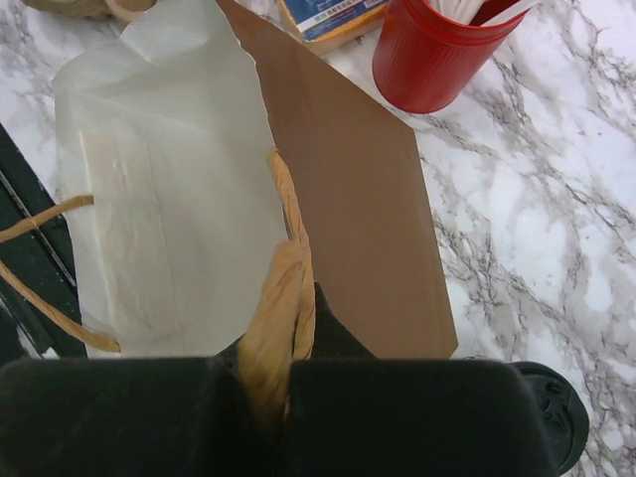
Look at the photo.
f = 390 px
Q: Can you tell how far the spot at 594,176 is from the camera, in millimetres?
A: About 436 millimetres
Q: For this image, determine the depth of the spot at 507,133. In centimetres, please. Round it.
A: About 44 centimetres
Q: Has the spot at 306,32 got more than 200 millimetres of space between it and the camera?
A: Yes
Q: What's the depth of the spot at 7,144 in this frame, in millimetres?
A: About 420 millimetres
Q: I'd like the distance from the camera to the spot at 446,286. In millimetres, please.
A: About 416 millimetres
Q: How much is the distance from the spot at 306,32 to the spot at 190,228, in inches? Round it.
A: About 11 inches
